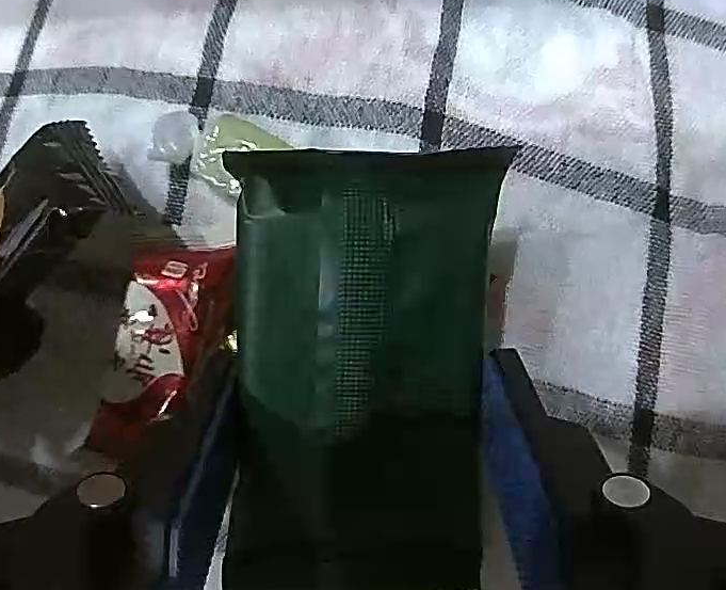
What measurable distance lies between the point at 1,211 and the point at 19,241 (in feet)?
0.039

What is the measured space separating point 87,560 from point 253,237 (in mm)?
62

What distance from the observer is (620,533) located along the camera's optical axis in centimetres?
7.5

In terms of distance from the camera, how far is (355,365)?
0.113 m

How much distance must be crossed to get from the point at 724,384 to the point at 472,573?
7.6 centimetres

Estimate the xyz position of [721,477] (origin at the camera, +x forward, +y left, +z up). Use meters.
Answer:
(0.139, -0.086, -0.047)

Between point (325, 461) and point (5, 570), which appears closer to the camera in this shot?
point (5, 570)

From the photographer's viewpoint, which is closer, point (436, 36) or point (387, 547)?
point (387, 547)

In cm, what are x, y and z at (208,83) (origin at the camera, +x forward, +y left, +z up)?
(16.1, 4.0, 5.4)

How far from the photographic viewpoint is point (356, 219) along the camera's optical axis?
0.110 metres

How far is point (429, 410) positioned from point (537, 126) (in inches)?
3.05

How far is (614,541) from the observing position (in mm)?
75

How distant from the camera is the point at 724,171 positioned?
0.482 ft

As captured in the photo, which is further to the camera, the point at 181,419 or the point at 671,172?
the point at 671,172

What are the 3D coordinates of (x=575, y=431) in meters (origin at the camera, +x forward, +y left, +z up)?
(0.095, -0.032, -0.021)

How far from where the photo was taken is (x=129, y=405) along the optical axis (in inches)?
5.32

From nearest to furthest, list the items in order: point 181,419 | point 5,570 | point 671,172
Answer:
point 5,570 → point 181,419 → point 671,172

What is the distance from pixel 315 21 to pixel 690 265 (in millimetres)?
114

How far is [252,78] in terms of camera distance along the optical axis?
0.160 meters

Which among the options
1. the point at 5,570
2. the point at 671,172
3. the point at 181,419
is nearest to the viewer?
the point at 5,570

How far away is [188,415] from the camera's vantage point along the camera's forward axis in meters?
0.101

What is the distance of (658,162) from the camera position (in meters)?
0.149

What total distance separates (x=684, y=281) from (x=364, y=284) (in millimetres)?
84
